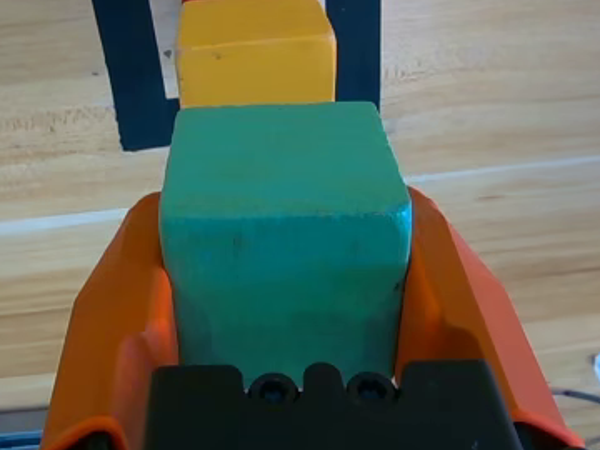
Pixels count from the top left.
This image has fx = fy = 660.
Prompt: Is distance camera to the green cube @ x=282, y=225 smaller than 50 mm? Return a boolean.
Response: False

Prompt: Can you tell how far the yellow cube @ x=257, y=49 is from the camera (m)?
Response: 0.153 m.

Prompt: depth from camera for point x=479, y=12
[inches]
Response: Depth: 9.4 in.

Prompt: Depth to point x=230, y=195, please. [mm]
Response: Point x=230, y=195 sits about 107 mm away.

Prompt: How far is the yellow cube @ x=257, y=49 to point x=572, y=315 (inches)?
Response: Roughly 9.6 in in a straight line.

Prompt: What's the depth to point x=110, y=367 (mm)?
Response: The camera is 91 mm from point x=110, y=367.

